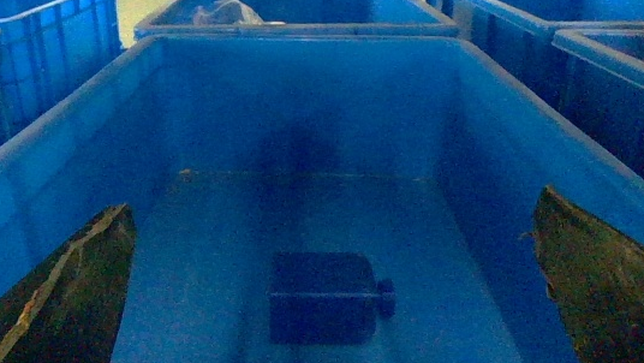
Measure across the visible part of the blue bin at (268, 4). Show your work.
Actual size ≈ 33.3 cm
Opposite edges: (166, 6), (424, 3)
Size in pixels = √((424 - 166)² + (6 - 3)²) = 258 px
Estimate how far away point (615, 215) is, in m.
0.225
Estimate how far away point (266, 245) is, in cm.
43.0
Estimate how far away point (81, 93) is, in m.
0.327
